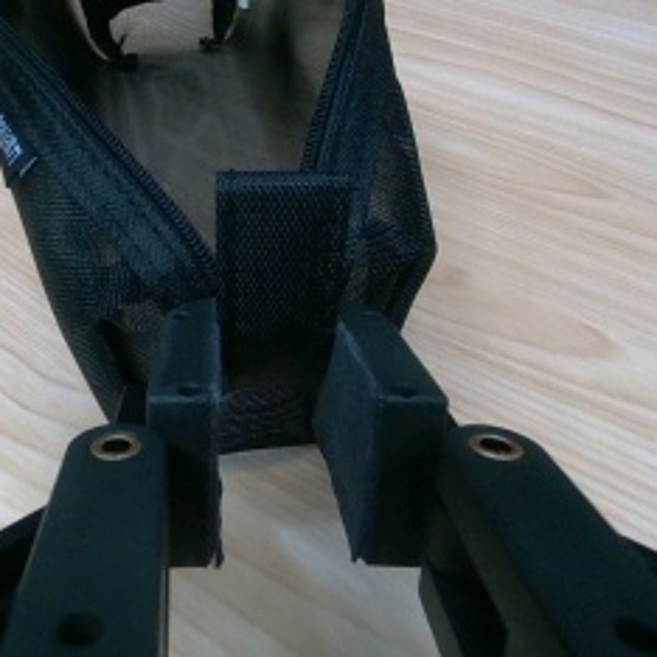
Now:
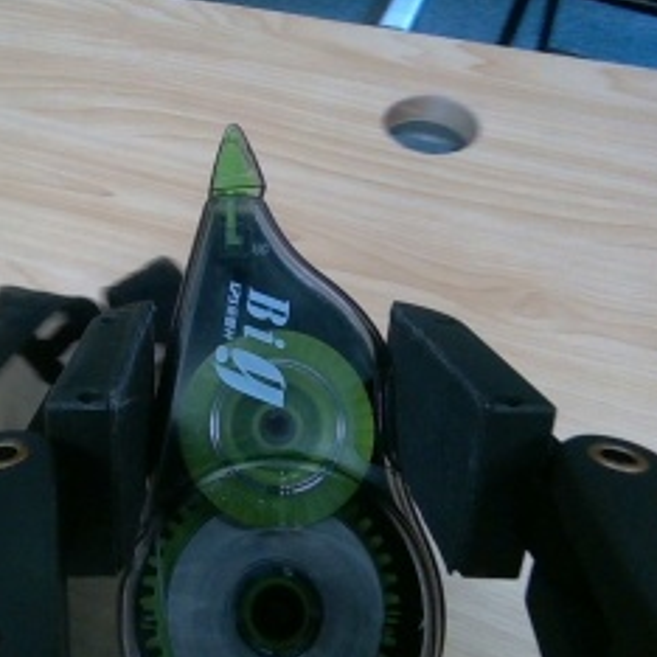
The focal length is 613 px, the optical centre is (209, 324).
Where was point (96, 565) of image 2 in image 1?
on the gripper
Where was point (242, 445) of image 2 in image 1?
moved
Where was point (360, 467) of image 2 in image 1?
moved
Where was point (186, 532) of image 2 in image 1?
moved
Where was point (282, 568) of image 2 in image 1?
moved
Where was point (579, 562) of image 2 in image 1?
on the gripper
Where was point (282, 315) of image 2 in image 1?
moved
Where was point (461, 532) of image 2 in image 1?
on the gripper
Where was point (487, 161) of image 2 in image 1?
out of view
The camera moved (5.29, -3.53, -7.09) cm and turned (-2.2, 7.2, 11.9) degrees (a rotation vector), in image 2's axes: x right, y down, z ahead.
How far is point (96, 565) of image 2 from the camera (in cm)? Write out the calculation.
Same point in image 1: it moves with the camera, so can't triangulate
Estimated depth ≈ 7.3 cm
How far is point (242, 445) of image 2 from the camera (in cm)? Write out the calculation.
Same point in image 1: it moved, so can't triangulate
Estimated depth ≈ 7.9 cm
